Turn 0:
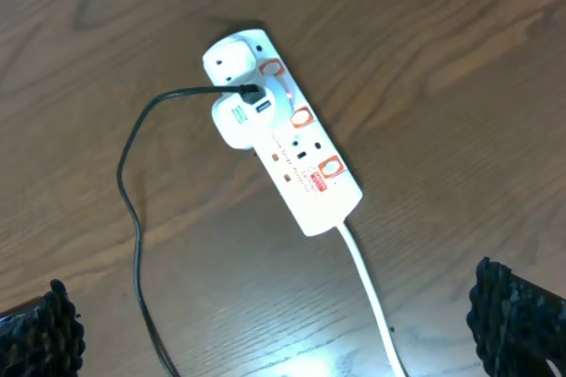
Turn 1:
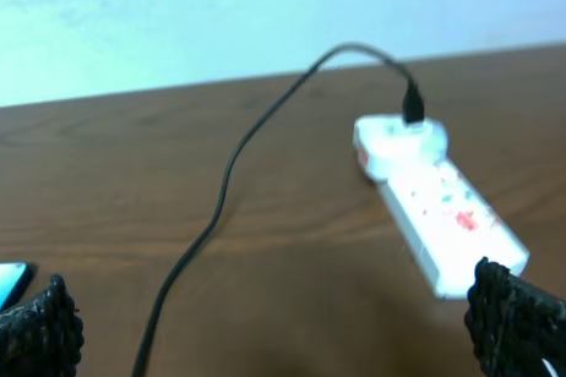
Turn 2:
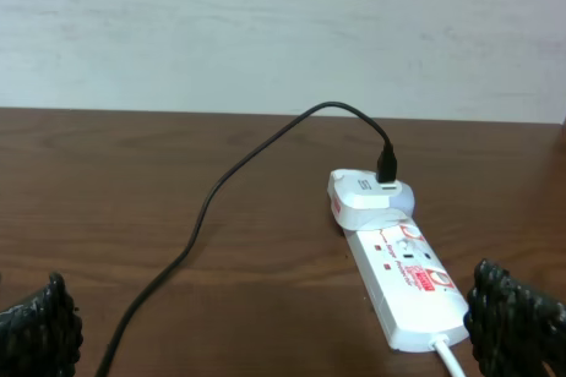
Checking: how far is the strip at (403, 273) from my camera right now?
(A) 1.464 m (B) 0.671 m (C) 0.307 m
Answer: C
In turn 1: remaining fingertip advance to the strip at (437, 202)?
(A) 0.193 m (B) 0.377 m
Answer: A
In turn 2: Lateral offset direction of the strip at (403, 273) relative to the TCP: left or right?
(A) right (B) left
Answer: A
